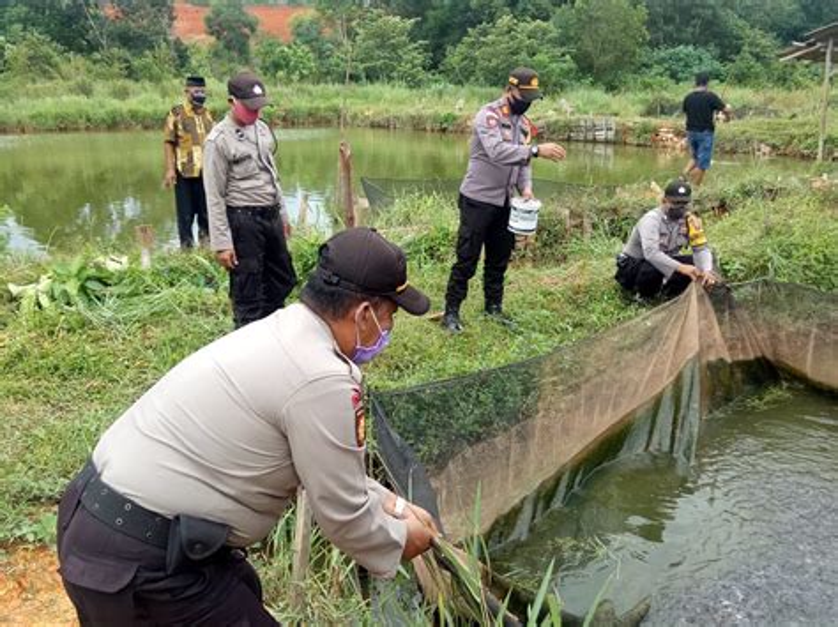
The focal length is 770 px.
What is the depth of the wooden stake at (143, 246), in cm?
575.2
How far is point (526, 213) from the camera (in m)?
4.625
